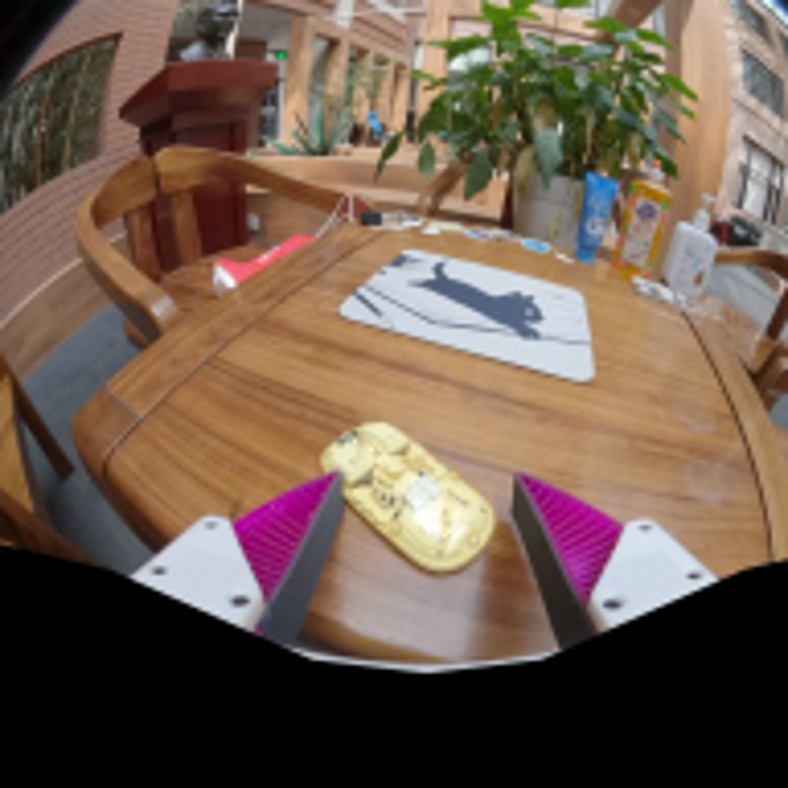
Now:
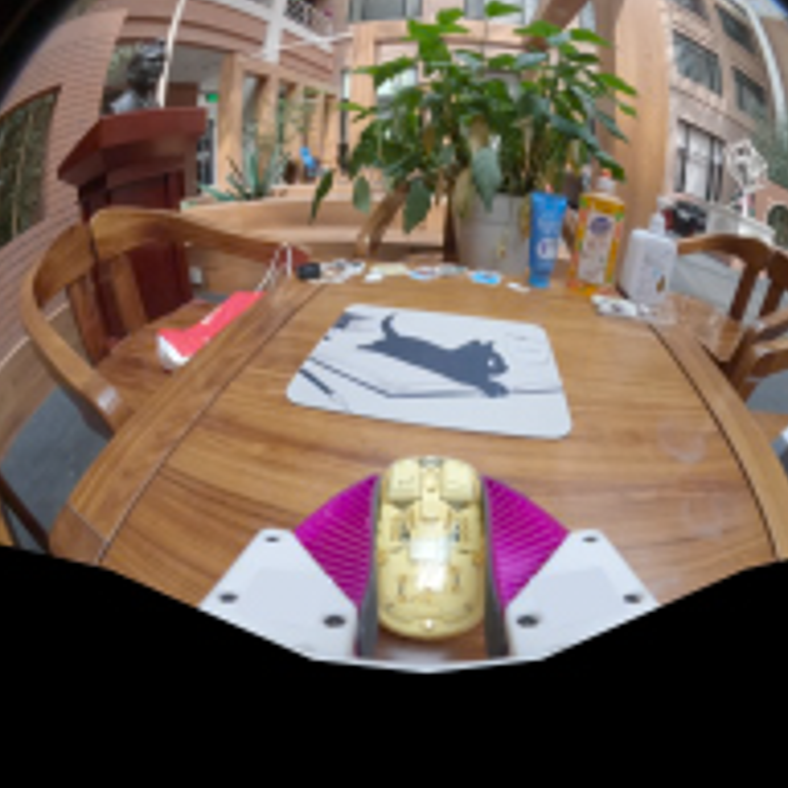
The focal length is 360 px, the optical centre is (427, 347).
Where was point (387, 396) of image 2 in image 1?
[431, 322]
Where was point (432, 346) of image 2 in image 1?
[478, 291]
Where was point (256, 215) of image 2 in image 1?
[319, 170]
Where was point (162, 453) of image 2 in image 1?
[213, 347]
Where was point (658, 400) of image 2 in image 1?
[679, 373]
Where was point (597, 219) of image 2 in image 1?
[644, 205]
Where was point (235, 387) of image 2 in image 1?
[292, 301]
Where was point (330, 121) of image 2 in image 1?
[400, 89]
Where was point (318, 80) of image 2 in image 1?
[389, 48]
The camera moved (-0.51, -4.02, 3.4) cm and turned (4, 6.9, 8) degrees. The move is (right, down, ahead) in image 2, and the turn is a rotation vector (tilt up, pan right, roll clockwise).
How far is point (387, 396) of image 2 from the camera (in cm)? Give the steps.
Match in image 1: (431, 322)
Lens distortion: small
Without the rotation = (431, 322) rotated by (-4, -6.9, -8) degrees = (386, 350)
Parallax in y = 350 − 396 = -46 px
Pixels from centre = 350 − 347 = 3 px
Depth = (focal length × move down − pixels from centre × move ahead) / parallax = (360 × (-4.02) − 3 × 3.4) / (-46) = (-1447.2 − 10.2) / (-46) = -1457.4 / (-46) = 31.7 cm
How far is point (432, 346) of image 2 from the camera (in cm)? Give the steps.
Match in image 1: (478, 291)
Lens distortion: small
Without the rotation = (478, 291) rotated by (-4, -6.9, -8) degrees = (428, 313)
Parallax in y = 313 − 346 = -33 px
Pixels from centre = 313 − 347 = -34 px
Depth = (focal length × move down − pixels from centre × move ahead) / parallax = (360 × (-4.02) − (-34) × 3.4) / (-33) = (-1447.2 − (-115.6)) / (-33) = -1331.6 / (-33) = 40.4 cm
